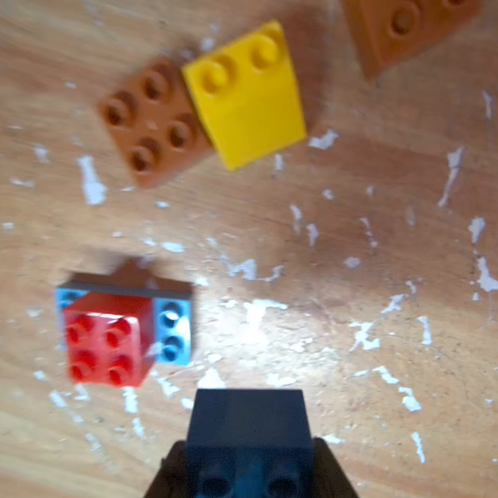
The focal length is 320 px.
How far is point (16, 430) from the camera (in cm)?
18.8
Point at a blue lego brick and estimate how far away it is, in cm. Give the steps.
Location: (247, 435)
Edge pixels: (187, 466), (311, 466)
Apparent size = 311 − 187 = 124 px
Physical size ≈ 3.1 cm
Depth = focal length × physical size ÷ apparent size = 320 × 3.1 ÷ 124 = 8.0 cm
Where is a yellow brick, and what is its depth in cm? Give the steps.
Location: (241, 81)
Edge pixels: (200, 118), (295, 76)
Apparent size = √((295 − 200)² + (118 − 76)²) = 104 px
Physical size ≈ 3.3 cm
Depth = focal length × physical size ÷ apparent size = 320 × 3.3 ÷ 104 = 10.2 cm
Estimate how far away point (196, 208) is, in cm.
14.2
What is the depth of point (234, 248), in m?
0.145
